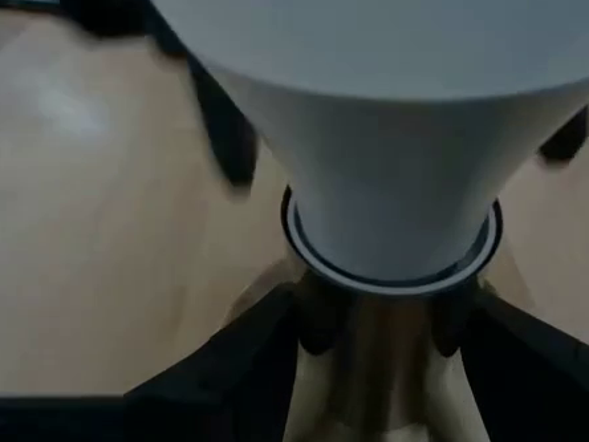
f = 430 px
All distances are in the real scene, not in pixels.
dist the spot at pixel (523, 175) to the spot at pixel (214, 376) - 20 centimeters
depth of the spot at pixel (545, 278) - 16 centimeters
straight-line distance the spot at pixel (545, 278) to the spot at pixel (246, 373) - 15 centimeters
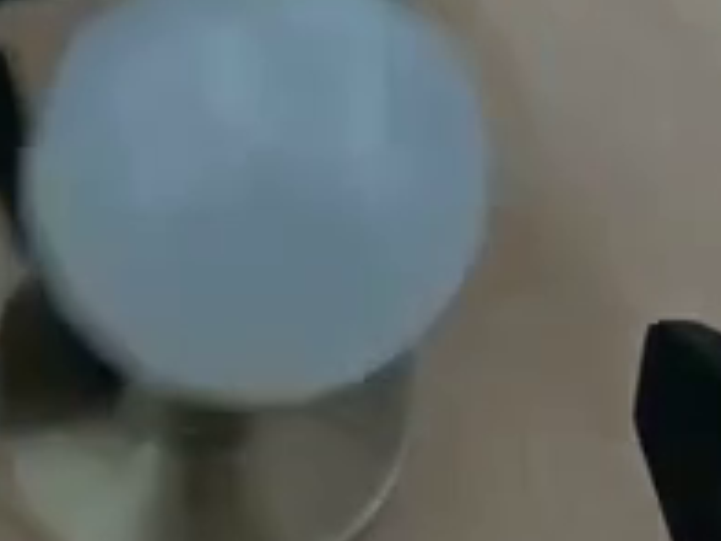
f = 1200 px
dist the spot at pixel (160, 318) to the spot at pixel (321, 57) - 4 centimeters
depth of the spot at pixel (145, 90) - 16 centimeters
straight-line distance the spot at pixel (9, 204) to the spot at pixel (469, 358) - 12 centimeters
